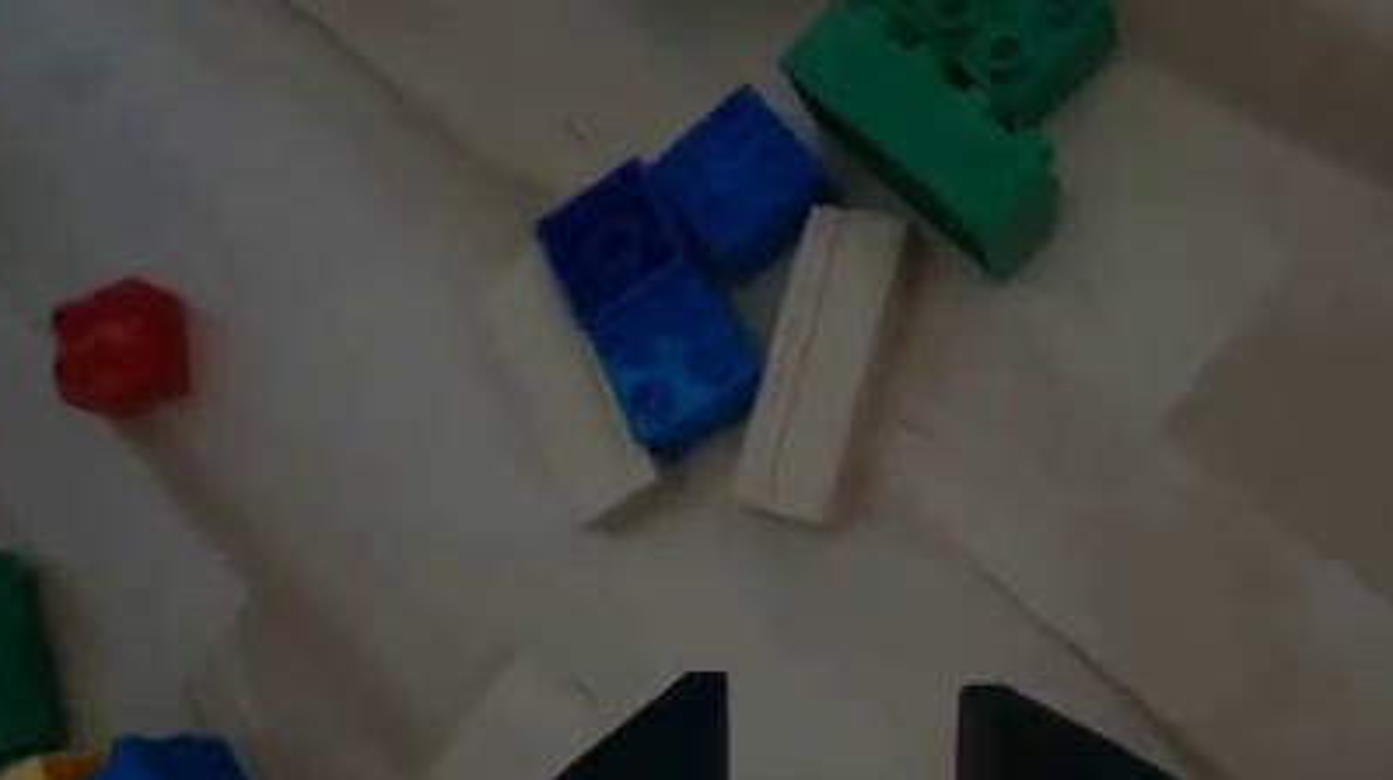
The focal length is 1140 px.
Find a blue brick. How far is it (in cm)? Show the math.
Pixel: (743, 183)
Opposite edges: (694, 131), (790, 242)
Apparent span = sqrt((790 - 694)^2 + (242 - 131)^2) = 147 px
Actual span: about 3.5 cm
Distance = focal length * actual span / apparent span = 1140 * 3.5 / 147 = 27.1 cm
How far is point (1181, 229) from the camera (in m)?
0.249
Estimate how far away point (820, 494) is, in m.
0.253
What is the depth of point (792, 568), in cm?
26.9
